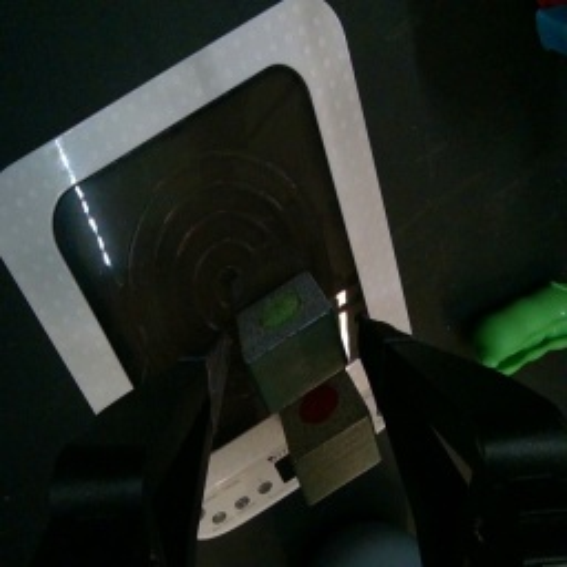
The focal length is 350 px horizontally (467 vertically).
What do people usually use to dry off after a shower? A towel
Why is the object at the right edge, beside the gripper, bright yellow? It isn't yellow; that object is bright green.
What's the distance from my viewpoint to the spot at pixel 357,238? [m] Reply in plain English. Roughly 0.177 metres from the viewpoint.
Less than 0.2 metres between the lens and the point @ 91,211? Yes.
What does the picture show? In a dim scene, a gripper's dark jaws are around two blocks with colored spots, over a white-framed appliance with a dark top marked with rings, and a bright green object lies to the right.
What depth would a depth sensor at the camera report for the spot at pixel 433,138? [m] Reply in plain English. It's about 0.176 metres away.
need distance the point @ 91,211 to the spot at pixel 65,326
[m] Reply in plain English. Estimated: 0.041 metres.
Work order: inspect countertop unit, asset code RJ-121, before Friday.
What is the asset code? The asset code is RJ-121.
